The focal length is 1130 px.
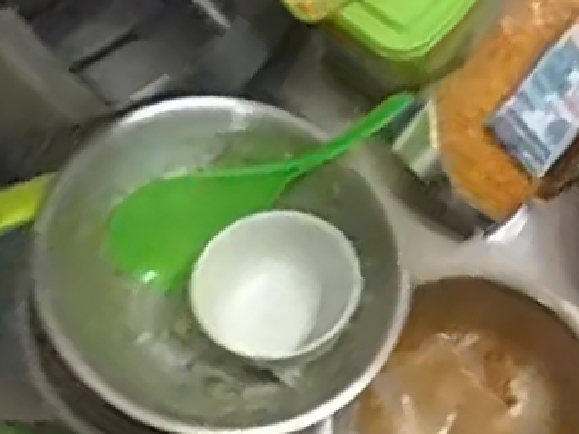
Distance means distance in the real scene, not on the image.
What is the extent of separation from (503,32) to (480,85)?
34mm

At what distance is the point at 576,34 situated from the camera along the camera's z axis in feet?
2.22

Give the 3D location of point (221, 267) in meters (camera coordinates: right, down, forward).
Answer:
(-0.036, 0.028, 0.633)

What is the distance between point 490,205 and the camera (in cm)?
69.4

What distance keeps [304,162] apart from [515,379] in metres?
0.20

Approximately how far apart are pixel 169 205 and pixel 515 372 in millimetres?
238

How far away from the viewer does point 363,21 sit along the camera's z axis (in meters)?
0.62

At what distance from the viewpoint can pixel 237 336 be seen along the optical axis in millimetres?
621

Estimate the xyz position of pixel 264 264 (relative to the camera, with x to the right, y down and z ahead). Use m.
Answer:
(-0.013, 0.026, 0.633)

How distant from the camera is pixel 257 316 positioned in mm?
625

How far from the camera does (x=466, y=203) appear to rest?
699 mm

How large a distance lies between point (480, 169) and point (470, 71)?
61 millimetres

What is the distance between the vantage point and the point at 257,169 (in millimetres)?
654

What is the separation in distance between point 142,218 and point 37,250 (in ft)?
0.25

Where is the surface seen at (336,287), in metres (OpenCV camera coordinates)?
(0.027, 0.040, 0.636)

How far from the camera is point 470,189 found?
0.69 m

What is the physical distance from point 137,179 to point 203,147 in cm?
4.2

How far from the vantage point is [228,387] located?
2.114 feet
